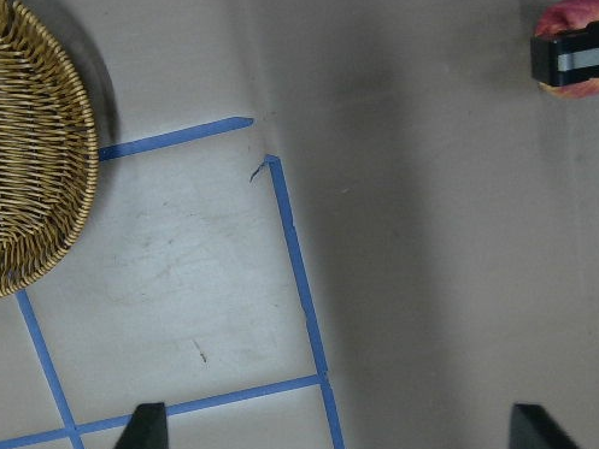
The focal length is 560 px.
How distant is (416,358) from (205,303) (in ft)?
0.63

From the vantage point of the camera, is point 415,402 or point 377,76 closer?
point 377,76

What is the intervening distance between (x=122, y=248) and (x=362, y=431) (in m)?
0.27

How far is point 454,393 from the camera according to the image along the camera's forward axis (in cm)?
50.2

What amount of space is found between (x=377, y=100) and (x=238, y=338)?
0.23 m

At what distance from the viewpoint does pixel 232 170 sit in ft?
1.46

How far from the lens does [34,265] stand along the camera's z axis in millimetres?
427

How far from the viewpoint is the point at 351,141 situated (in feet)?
1.46

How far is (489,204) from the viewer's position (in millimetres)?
462

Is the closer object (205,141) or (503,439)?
(205,141)

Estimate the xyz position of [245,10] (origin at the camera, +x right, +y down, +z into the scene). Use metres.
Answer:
(-0.041, -0.160, 0.417)

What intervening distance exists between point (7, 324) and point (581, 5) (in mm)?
500

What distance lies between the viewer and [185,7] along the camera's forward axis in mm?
415

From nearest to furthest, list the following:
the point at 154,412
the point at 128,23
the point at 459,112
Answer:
the point at 154,412, the point at 128,23, the point at 459,112

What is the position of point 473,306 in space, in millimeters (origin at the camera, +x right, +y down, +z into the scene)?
(149, 71, 483)

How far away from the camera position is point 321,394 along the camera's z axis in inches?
19.50

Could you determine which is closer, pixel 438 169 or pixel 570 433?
pixel 438 169

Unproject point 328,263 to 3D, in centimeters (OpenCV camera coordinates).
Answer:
(2.4, 3.2, 46.7)

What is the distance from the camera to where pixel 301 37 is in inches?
16.70

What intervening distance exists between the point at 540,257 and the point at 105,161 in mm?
366

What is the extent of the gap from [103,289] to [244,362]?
13.6 cm

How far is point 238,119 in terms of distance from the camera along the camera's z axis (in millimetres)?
436

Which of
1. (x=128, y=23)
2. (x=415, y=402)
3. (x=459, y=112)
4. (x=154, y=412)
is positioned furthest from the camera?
(x=415, y=402)
